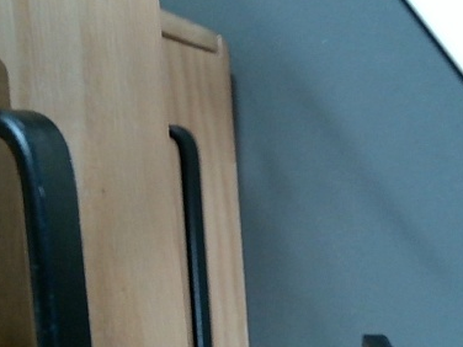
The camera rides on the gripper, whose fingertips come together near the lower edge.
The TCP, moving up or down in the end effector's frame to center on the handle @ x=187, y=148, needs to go 6 centimeters up.
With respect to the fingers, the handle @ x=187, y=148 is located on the left.
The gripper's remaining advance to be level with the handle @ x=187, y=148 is 13 centimeters.
